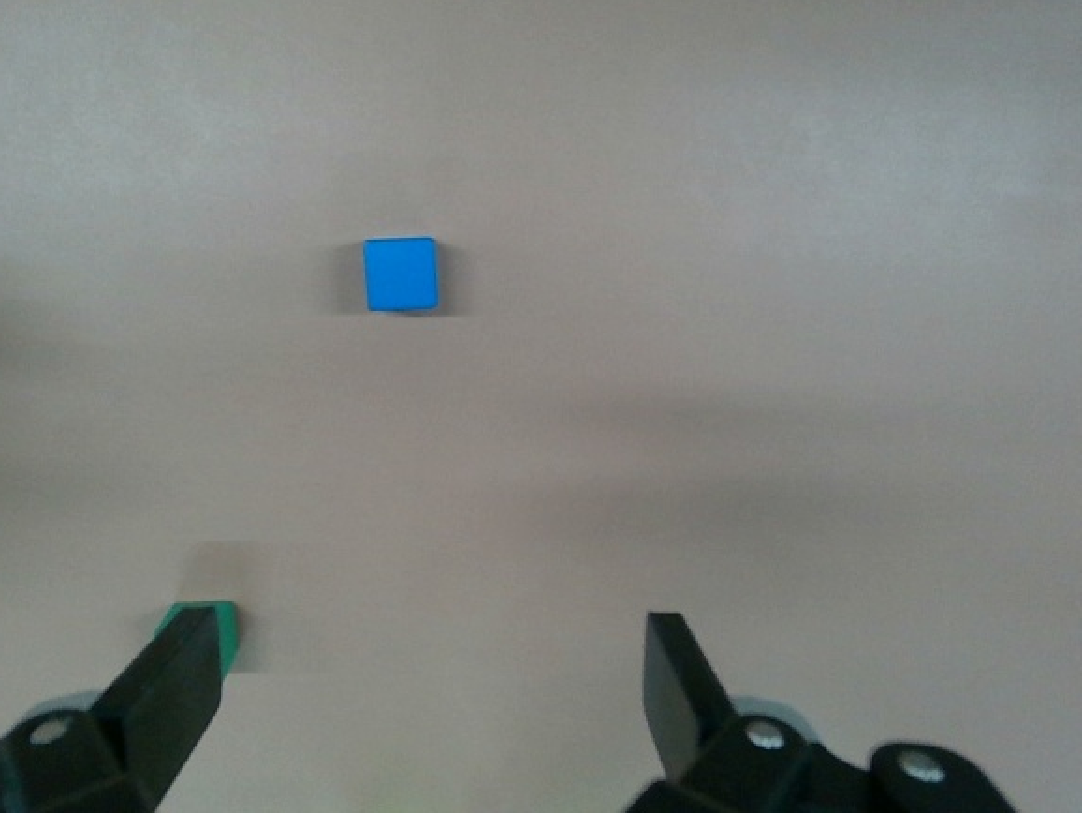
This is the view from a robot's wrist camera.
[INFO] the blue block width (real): 5.1 centimetres
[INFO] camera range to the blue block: 51.3 centimetres
